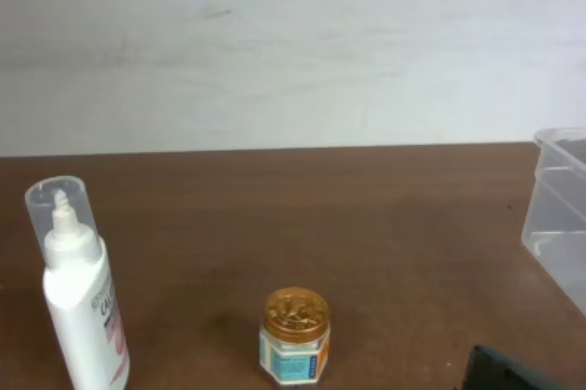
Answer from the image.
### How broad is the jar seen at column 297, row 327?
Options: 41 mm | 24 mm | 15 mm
41 mm

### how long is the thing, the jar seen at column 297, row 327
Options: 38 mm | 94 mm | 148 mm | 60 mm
60 mm

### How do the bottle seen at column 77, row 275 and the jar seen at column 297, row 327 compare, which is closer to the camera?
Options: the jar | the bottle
the bottle

